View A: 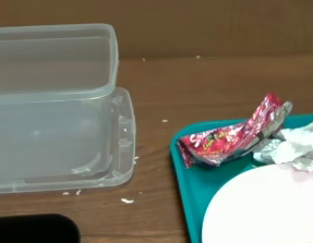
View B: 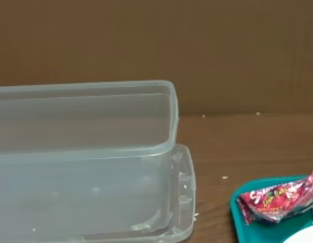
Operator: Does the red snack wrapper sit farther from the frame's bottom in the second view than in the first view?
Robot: no
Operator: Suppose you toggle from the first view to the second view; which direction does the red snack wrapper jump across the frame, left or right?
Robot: right
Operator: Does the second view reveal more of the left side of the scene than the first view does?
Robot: yes
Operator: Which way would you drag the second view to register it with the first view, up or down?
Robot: up
